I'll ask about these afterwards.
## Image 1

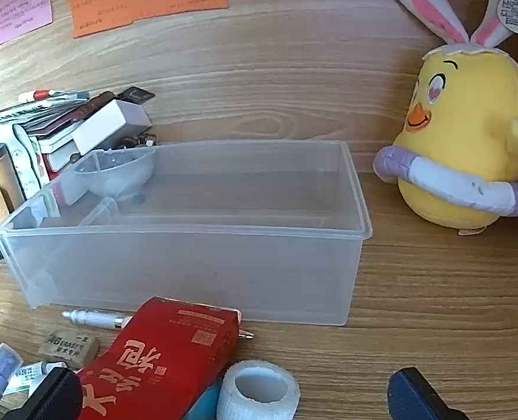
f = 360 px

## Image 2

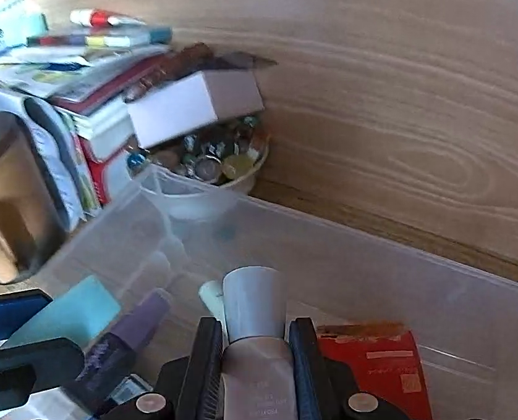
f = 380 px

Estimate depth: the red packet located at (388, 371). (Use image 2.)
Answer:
Approximately 6.8 inches
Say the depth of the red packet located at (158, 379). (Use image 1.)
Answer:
Approximately 5.7 inches
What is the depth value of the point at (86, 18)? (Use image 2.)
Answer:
Approximately 12.0 inches
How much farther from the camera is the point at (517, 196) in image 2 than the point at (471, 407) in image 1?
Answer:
3.0 inches
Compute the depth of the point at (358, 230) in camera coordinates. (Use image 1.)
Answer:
Approximately 7.4 inches
